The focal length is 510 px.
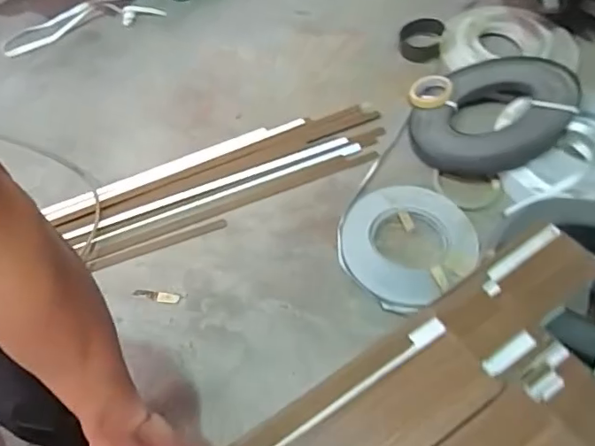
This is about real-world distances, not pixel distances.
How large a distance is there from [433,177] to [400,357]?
629mm

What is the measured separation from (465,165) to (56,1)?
1.31 m

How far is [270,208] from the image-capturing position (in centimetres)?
113.4

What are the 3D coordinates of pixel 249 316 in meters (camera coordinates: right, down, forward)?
(-0.097, 0.188, 1.015)

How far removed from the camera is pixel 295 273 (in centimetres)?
106.2

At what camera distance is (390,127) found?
1.25 metres

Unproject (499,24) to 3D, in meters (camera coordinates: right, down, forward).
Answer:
(0.551, -0.542, 1.406)

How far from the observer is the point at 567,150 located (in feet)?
3.72

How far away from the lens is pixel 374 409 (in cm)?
58.3

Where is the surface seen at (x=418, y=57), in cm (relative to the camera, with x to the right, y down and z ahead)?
(31.9, -43.9, 135.4)

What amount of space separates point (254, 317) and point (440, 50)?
0.85m

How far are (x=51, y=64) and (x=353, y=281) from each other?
1.05 m

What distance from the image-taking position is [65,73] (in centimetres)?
138.6

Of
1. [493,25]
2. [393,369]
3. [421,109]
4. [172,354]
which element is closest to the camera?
[393,369]

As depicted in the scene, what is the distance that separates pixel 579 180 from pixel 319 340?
0.62 meters

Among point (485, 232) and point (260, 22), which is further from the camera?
point (260, 22)

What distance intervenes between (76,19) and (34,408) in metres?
1.23

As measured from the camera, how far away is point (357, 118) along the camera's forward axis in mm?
1280

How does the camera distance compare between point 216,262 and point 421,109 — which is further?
point 421,109

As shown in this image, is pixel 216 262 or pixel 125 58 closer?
pixel 216 262

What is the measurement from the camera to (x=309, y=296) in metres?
1.03

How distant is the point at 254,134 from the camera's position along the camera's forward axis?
4.069 ft

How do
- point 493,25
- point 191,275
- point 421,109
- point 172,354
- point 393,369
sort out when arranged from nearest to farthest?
point 393,369 < point 172,354 < point 191,275 < point 421,109 < point 493,25
